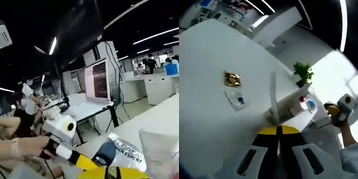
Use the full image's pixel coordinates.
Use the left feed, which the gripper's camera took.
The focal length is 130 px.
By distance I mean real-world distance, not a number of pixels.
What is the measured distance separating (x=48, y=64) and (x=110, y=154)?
5.628ft

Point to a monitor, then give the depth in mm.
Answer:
[97,80], 728 mm

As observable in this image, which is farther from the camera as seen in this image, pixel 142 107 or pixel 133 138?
pixel 142 107

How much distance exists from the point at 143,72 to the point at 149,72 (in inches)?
9.38

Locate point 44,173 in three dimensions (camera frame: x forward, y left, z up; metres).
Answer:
(0.597, 0.299, -0.479)

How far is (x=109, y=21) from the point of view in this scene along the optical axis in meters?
3.51

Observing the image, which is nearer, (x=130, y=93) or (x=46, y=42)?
(x=46, y=42)

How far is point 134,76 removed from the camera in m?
3.86

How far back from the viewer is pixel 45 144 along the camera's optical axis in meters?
0.27

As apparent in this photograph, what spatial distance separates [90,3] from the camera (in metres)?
0.47

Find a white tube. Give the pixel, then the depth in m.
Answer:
(157,153), 0.126 m

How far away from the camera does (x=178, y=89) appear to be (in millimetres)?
2133

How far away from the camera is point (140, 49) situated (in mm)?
5032

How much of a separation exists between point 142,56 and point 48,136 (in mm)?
5545

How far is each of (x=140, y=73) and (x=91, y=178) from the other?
176.46 inches

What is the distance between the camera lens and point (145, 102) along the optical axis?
3341 mm

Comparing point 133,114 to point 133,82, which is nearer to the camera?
point 133,114

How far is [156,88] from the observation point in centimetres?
263.7

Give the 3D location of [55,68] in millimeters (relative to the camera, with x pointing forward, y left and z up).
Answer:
(1643, 456, 283)
